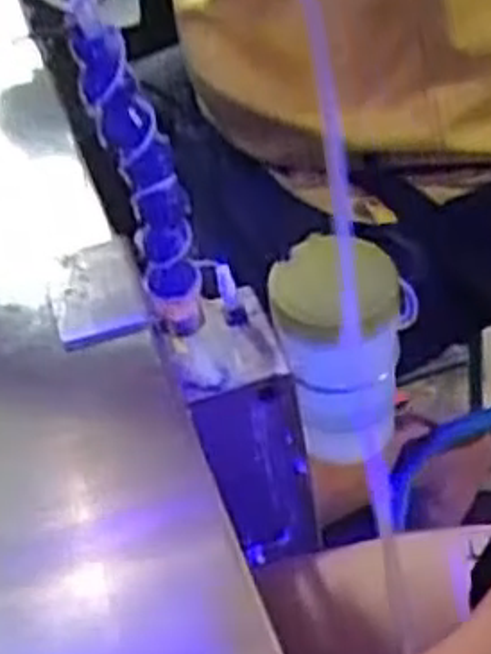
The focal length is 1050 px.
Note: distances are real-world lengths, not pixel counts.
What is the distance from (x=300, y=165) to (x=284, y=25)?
105 mm

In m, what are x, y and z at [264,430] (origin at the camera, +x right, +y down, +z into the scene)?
(0.011, 0.061, 0.623)

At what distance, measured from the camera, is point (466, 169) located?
0.772 m

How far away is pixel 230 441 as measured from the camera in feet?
2.042

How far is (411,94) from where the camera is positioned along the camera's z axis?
2.467 ft

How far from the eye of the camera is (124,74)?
0.496 meters

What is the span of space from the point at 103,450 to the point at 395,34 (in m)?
0.342

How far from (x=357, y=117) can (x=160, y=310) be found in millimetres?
275

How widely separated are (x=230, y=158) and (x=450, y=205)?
0.627ft

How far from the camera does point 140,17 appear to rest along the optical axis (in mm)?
1190

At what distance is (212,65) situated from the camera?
805 millimetres

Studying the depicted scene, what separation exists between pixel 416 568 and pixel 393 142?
1.130 ft

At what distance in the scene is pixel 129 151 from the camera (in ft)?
1.708

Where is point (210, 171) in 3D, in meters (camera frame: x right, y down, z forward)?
(-0.027, -0.129, 0.921)

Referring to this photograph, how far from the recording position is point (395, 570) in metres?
0.537

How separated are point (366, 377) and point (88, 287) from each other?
169mm

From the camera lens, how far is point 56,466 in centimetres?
73.5

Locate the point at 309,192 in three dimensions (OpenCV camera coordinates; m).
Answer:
(0.049, -0.099, 0.809)
